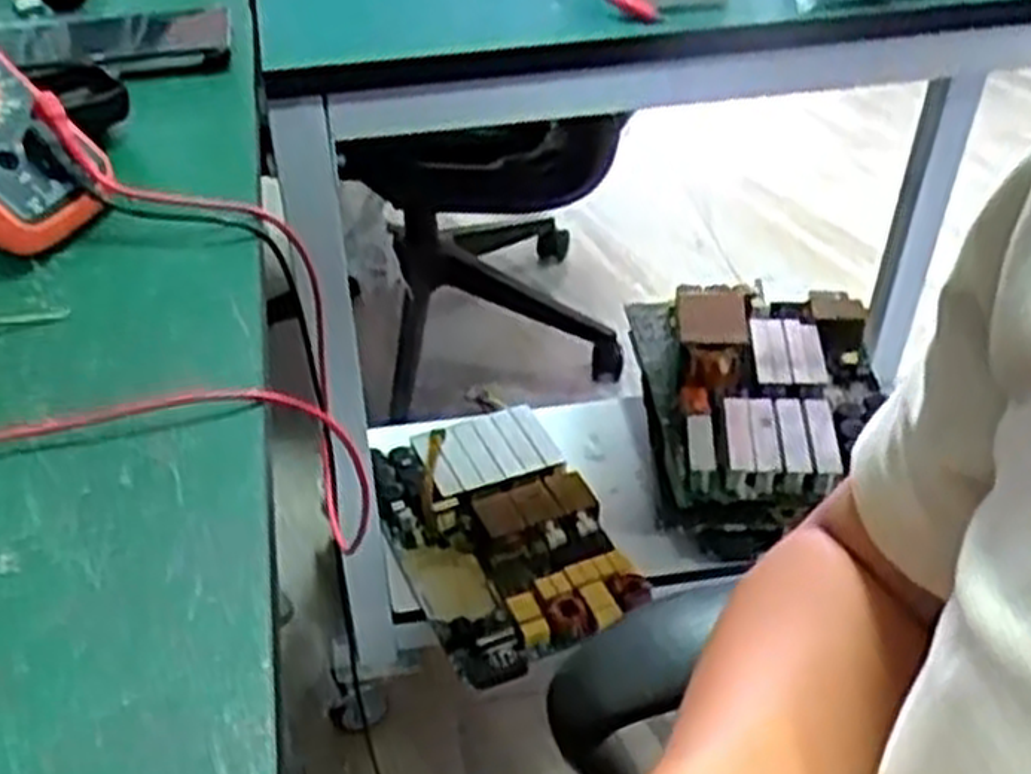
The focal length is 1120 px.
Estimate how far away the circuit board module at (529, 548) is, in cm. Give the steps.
Edge pixels: (436, 425), (563, 651)
Physical size ≈ 27.7 cm
Size in pixels = √((563 - 436)² + (651 - 425)²) = 259 px
Distance = focal length × physical size / size in pixels = 1120 × 27.7 / 259 = 119.8 cm
